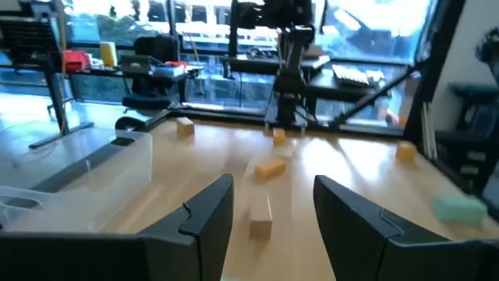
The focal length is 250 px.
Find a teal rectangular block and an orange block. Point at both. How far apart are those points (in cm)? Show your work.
Teal rectangular block: at (461, 209), depth ≈ 39.4 cm
Orange block: at (269, 168), depth ≈ 50.1 cm
Difference in the image plane ≈ 30.2 cm
Depth difference = 50.1 - 39.4 = 10.7 cm
Distance = √(difference in the image plane² + depth difference²) = √(30.2² + 10.7²) = 32.0 cm
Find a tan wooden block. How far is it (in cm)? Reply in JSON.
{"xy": [184, 123], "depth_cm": 68.4}
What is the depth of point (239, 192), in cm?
43.9
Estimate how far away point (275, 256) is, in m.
0.311
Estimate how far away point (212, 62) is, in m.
3.009
